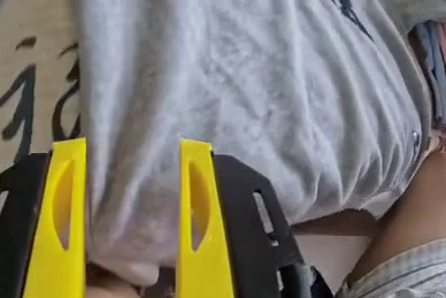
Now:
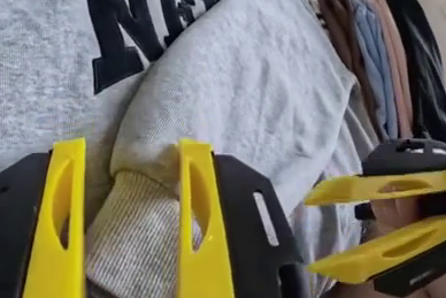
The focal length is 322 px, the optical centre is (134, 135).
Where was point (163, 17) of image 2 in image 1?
out of view
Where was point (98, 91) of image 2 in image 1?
out of view
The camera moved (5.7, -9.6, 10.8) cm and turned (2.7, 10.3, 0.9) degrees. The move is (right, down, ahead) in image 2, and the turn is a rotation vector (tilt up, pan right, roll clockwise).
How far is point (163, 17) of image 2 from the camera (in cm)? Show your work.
In image 1: out of view, so can't triangulate
Depth ≈ 26.9 cm
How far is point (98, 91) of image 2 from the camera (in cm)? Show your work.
In image 1: out of view, so can't triangulate
Depth ≈ 20.2 cm
